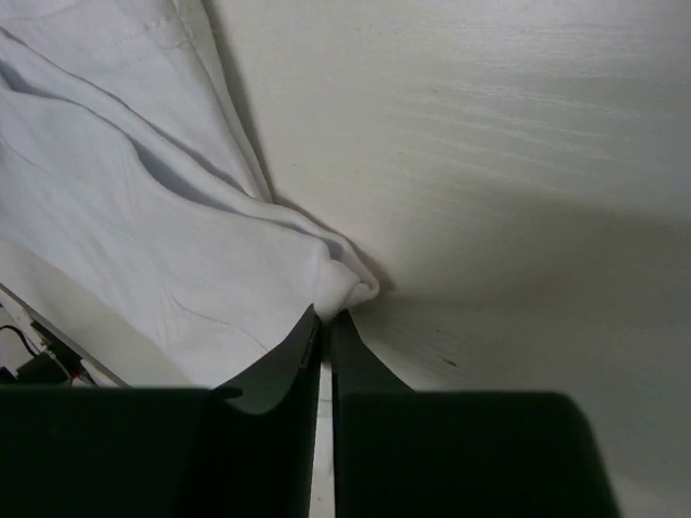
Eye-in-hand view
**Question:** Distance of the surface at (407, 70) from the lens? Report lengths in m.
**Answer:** 0.089

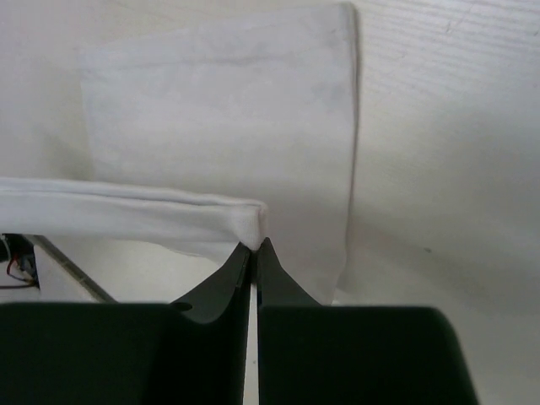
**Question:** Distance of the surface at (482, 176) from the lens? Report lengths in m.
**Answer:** 0.187

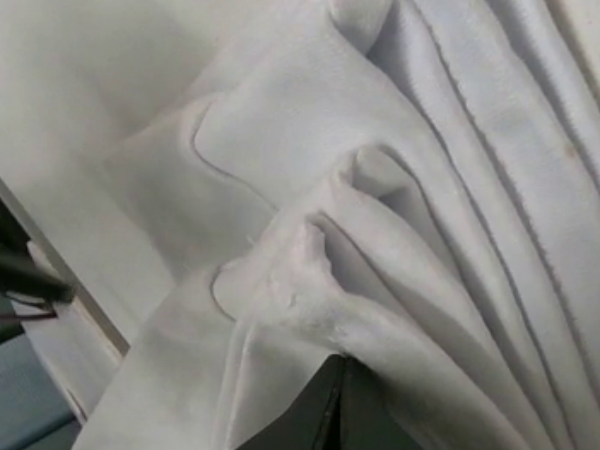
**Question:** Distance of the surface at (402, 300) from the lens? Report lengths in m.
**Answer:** 0.121

